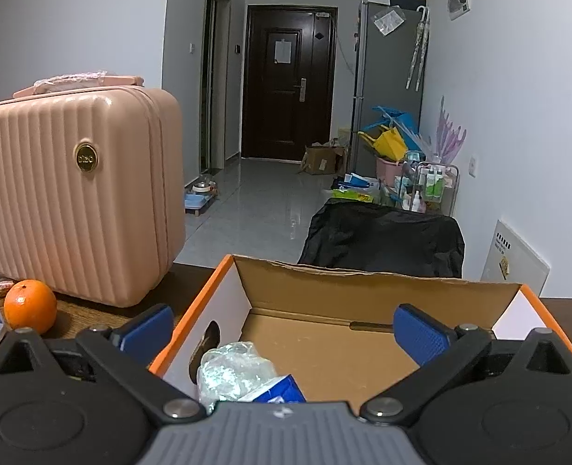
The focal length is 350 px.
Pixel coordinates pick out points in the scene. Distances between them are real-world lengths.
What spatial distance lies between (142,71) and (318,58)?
2.568 metres

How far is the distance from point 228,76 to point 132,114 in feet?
12.588

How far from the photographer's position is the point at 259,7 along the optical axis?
3.855m

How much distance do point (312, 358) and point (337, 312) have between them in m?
0.064

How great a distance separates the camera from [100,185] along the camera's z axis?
0.285 m

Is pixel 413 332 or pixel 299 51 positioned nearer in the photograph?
pixel 413 332

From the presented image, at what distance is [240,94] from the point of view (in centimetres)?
430.5

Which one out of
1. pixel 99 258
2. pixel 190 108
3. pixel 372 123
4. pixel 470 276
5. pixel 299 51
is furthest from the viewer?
pixel 299 51

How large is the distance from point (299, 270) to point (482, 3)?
1.780 m

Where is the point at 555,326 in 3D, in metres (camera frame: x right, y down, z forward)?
(0.252, 0.090, 0.244)

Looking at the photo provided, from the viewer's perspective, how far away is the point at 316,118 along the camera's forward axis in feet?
14.433

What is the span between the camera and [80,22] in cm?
210.8

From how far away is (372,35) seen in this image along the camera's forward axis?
7.846ft

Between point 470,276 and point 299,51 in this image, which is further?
point 299,51

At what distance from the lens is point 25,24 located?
6.926 feet

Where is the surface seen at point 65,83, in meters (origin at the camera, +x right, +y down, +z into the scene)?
(-0.261, -0.174, 0.322)

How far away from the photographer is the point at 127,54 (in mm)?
2210

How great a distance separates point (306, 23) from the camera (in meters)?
3.892

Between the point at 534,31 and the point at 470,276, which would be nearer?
the point at 534,31

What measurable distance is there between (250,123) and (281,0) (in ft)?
5.723

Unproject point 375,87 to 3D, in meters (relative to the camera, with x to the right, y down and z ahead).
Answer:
(0.722, -1.165, 2.557)

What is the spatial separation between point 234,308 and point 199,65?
3166 mm

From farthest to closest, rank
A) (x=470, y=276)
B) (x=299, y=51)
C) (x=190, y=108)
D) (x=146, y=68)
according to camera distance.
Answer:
(x=299, y=51) > (x=190, y=108) > (x=146, y=68) > (x=470, y=276)
